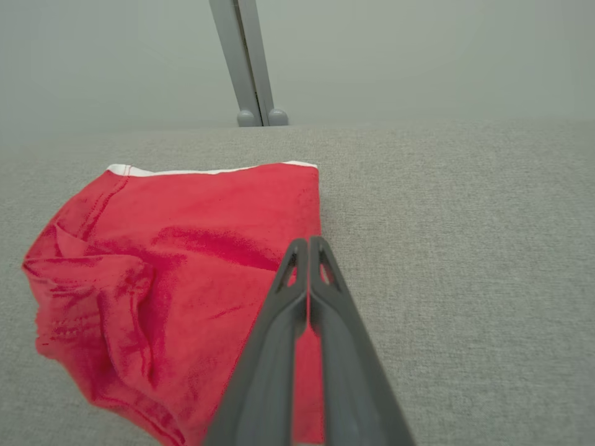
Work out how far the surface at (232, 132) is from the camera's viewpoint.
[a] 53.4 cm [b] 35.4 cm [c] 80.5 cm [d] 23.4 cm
b
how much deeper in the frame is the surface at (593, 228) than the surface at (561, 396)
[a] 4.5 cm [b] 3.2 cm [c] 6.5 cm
c
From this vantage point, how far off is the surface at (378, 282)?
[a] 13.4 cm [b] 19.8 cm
b
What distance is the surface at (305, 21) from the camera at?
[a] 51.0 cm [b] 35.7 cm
a
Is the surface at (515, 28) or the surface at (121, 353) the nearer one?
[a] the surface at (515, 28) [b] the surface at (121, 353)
b
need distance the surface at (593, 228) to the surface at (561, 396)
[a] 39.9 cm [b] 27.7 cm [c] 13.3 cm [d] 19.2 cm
c
